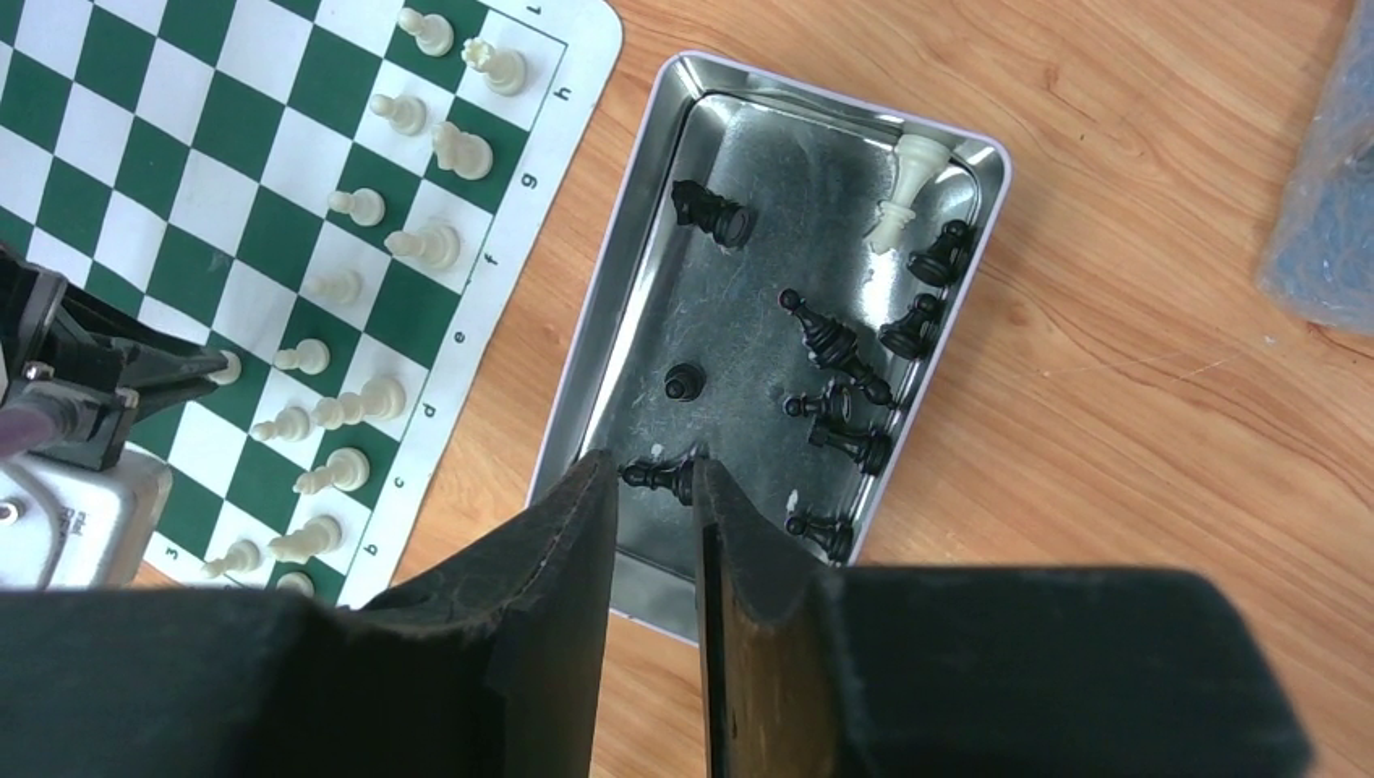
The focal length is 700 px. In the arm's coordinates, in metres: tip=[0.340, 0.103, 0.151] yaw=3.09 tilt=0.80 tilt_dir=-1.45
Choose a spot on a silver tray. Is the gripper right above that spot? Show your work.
Silver tray: pixel (590, 347)
Spot straight below the gripper: (727, 399)
Offset right in the image: about -0.047 m
Offset up in the image: about 0.023 m
Image right, in the arm's axes = (cos(yaw), sin(yaw)) = (cos(3.09), sin(3.09)) = (-0.999, 0.052)
Image up, in the arm's axes = (-sin(yaw), cos(yaw)) = (-0.052, -0.999)
Move = offset right * image right + offset up * image up = -0.047 * (-0.999, 0.052) + 0.023 * (-0.052, -0.999) = (0.046, -0.025) m
Goal = tip + move = (0.340, 0.103) + (0.046, -0.025) = (0.386, 0.078) m
Distance to move = sqrt(0.046^2 + (-0.025)^2) = 0.052 m
Lined up (within 0.02 m)? 0.052 >= 0.02, so no
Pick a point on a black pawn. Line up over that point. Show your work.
Black pawn: pixel (657, 477)
Spot straight below the gripper: (727, 399)
Offset right in the image: about -0.027 m
Offset up in the image: about -0.031 m
Image right, in the arm's axes = (cos(yaw), sin(yaw)) = (cos(3.09), sin(3.09)) = (-0.999, 0.052)
Image up, in the arm's axes = (-sin(yaw), cos(yaw)) = (-0.052, -0.999)
Move = offset right * image right + offset up * image up = -0.027 * (-0.999, 0.052) + (-0.031) * (-0.052, -0.999) = (0.029, 0.030) m
Goal = tip + move = (0.340, 0.103) + (0.029, 0.030) = (0.369, 0.133) m
Distance to move = sqrt(0.029^2 + 0.030^2) = 0.042 m
Lined up before the move (within 0.02 m)? 0.042 >= 0.02, so no
